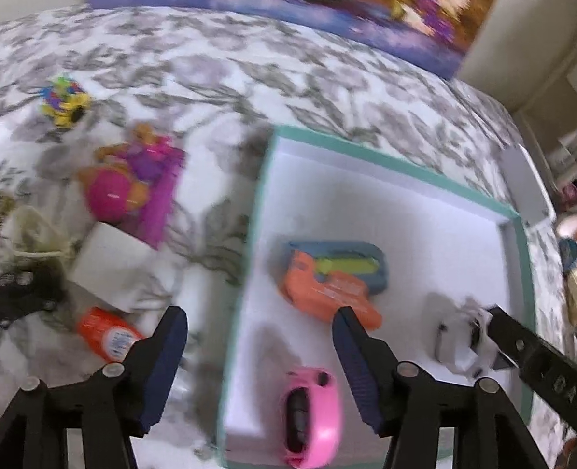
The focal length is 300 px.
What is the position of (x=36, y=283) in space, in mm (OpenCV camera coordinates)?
(-147, 29, 126)

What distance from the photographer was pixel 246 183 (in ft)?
0.714

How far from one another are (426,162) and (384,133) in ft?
0.177

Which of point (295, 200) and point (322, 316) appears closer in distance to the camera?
point (322, 316)

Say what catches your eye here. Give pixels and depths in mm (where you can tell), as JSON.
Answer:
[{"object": "black toy car", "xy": [15, 298], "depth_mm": 120}, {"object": "white box", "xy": [112, 262], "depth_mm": 146}, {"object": "colourful ball", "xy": [63, 100], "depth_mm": 172}, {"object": "orange bottle", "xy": [107, 334], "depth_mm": 137}, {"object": "teal-rimmed white tray", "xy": [259, 214]}, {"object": "pink toy car", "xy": [310, 419]}]

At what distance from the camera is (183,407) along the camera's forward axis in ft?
0.487

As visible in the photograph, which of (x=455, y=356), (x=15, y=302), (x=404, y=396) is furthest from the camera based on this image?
(x=455, y=356)

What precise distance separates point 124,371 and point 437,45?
0.502 m

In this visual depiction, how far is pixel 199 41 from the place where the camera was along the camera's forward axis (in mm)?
274

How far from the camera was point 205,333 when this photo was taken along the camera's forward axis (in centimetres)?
17.0

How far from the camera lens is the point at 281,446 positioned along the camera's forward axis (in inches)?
5.98

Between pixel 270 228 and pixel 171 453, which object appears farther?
pixel 270 228

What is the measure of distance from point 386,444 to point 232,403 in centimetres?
11.7

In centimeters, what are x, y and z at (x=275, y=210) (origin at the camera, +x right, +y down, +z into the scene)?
(-0.9, -1.7, 21.2)

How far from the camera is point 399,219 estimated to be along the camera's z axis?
23.9 centimetres

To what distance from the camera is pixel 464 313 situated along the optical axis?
0.209 meters

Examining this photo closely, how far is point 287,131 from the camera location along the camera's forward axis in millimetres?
214

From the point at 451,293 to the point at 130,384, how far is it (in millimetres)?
245
